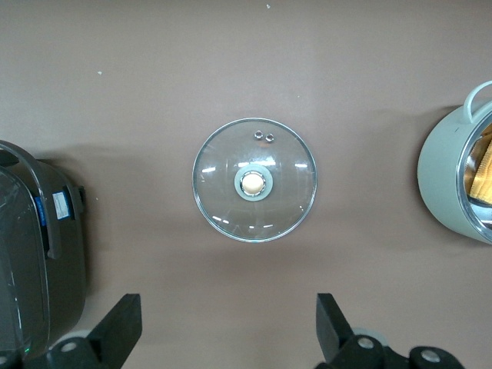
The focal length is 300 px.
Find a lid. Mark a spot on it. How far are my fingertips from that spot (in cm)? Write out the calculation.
Where the fingertips would meet: at (229, 300), depth ≈ 16.4 cm
Lid: at (254, 181), depth ≈ 51.6 cm
Ahead = object depth - fingertip depth = 51.6 - 16.4 = 35.2 cm
Right of the fingertips ≈ 2.0 cm
Down from the fingertips ≈ -7.4 cm
Distance = √(ahead² + right² + down²) = √(35.2² + 2.0² + (-7.4)²) = 36.0 cm
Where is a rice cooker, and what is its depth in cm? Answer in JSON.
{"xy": [34, 254], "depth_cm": 45.1}
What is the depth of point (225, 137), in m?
0.565
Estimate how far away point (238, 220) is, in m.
0.582
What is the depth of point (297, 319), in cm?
60.1
